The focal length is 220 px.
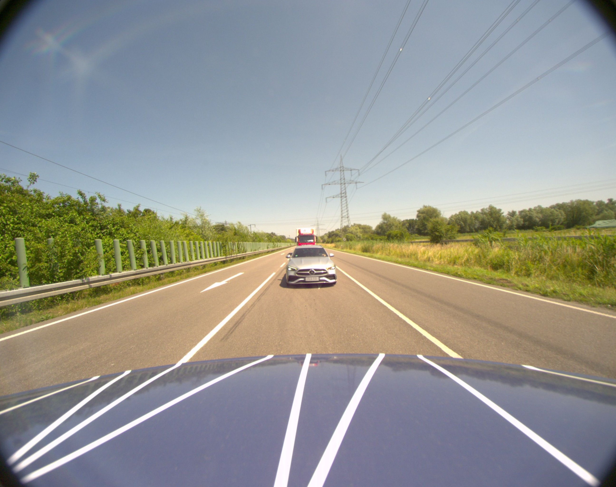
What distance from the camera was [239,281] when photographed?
389 inches

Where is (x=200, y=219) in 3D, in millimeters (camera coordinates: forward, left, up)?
(20818, 10469, 2570)

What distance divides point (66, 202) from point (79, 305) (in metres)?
5.89

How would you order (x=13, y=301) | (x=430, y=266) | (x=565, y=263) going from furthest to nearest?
(x=430, y=266) > (x=565, y=263) > (x=13, y=301)

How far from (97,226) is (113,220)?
3.07ft

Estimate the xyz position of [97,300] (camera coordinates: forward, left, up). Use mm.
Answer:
(6932, 6789, -1746)

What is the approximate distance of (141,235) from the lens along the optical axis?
39.3 feet

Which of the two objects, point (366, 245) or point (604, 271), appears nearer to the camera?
point (604, 271)

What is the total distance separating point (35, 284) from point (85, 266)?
3.29 feet

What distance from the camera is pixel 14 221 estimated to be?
7.31 m

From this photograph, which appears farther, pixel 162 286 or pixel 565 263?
pixel 162 286

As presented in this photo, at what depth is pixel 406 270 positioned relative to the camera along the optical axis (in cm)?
1192

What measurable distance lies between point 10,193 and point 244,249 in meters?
17.0

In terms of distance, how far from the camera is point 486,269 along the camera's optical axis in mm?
10207

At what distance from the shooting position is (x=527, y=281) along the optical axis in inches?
301

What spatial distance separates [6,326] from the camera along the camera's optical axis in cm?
494

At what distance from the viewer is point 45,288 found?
5.73m

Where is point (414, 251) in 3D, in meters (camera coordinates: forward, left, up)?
(17.26, -8.37, -0.48)

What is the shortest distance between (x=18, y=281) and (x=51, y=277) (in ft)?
3.86

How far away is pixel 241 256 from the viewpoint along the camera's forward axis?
22.2 m

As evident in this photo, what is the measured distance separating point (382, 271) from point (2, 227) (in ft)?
48.7

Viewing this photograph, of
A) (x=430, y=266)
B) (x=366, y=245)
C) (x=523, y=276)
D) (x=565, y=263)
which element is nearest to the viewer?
(x=565, y=263)

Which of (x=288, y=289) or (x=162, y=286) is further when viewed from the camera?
(x=162, y=286)
